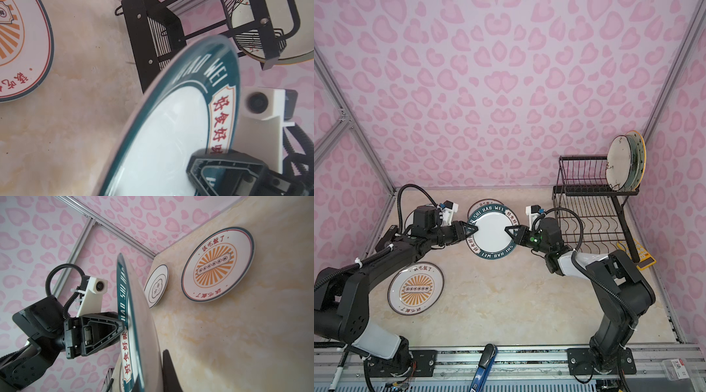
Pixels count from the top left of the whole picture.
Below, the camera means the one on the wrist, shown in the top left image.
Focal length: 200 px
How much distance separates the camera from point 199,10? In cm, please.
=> 79.0
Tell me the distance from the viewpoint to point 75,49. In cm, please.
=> 31.1
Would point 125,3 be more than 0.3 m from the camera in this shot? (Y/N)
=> Y
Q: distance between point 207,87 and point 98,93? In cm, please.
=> 22.0
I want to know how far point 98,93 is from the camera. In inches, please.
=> 13.2
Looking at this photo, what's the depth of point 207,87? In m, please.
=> 0.164
